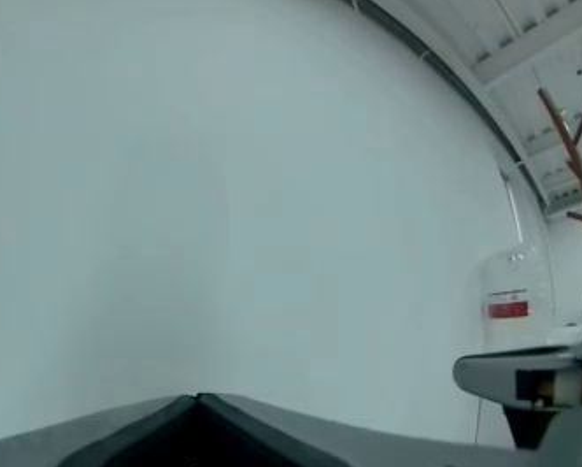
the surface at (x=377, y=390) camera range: 57 cm
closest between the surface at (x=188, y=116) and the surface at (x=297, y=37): the surface at (x=188, y=116)
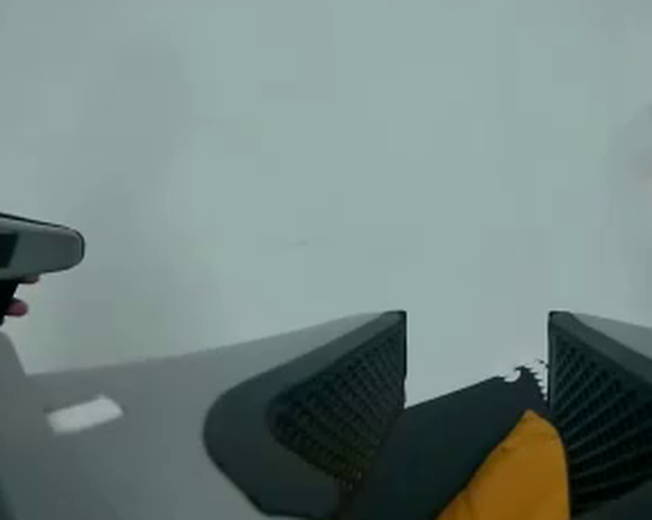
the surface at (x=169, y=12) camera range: 61 cm
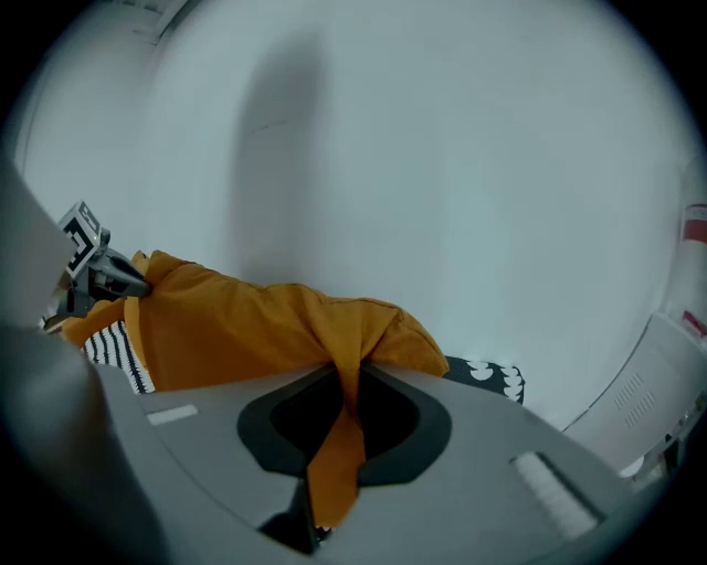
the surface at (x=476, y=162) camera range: 15 cm
